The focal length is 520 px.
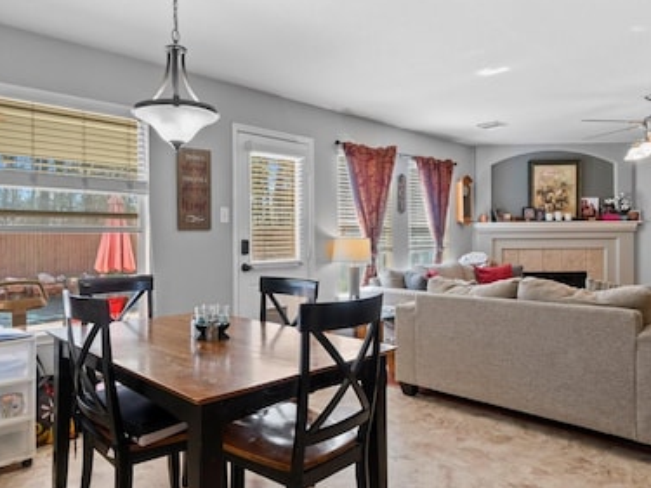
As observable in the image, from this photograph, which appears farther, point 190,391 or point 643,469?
point 643,469

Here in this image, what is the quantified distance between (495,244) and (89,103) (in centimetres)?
582

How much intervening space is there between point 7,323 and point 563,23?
12.9 feet

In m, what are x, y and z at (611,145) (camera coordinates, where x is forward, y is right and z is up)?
(7.41, 3.85, 1.34)

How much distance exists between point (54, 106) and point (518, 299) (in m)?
3.24

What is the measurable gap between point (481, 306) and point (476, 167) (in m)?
4.61

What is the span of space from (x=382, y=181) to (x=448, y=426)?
3.13 m

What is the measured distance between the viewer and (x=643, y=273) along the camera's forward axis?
23.9 feet

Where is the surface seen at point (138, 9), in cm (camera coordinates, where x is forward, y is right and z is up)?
(294, -108, 134)

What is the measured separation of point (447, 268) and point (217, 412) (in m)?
4.91

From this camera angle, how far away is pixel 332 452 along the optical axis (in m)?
1.85

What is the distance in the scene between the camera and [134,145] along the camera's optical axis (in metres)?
3.72

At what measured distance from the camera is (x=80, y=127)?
3.44 m

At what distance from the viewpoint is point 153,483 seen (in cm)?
255

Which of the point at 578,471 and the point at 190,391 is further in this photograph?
the point at 578,471

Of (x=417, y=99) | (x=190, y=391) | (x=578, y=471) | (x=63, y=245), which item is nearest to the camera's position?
(x=190, y=391)

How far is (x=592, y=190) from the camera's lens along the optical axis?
24.9ft

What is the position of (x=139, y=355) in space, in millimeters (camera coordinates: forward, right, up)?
(2027, -740, -441)

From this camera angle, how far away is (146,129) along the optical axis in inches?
147

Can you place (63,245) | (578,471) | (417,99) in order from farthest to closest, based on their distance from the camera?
(417,99), (63,245), (578,471)

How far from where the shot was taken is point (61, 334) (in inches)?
93.3

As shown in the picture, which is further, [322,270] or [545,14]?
[322,270]

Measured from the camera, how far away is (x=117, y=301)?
141 inches
